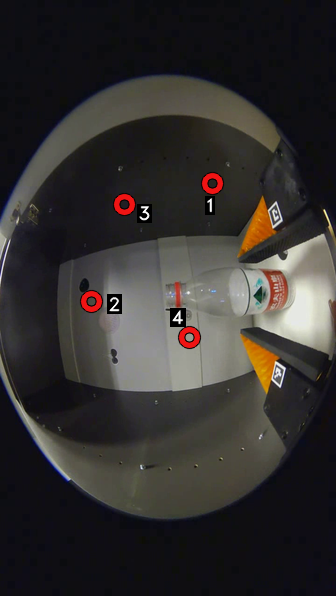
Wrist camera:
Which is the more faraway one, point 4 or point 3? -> I think point 4.
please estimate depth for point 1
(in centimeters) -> Approximately 17 centimeters.
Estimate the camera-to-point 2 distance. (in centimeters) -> Maybe 33 centimeters.
